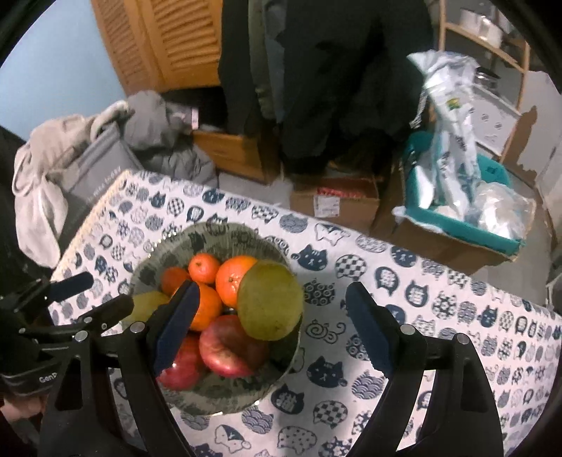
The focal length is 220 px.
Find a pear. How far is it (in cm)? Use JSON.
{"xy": [270, 294], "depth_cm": 17.1}
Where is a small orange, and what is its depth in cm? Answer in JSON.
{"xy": [233, 270], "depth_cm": 23.8}
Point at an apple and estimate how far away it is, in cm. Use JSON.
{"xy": [233, 354], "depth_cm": 18.0}
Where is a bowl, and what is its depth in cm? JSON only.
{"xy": [215, 394], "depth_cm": 20.5}
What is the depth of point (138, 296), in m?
0.234
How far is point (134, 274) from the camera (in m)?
0.264
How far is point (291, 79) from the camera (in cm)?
34.0
